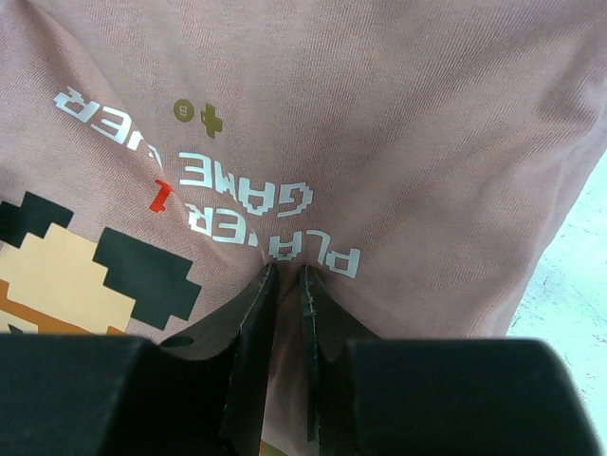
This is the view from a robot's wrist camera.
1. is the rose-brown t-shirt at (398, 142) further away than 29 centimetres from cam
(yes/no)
No.
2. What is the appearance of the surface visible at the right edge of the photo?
A pale, whitish surface
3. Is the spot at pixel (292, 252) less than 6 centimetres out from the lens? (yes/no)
No.
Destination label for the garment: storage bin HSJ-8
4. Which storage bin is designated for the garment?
HSJ-8
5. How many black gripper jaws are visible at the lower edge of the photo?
There are two black gripper jaws visible.
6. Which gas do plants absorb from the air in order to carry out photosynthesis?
Plants absorb carbon dioxide for photosynthesis.
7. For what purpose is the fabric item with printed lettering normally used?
Wearing as clothing
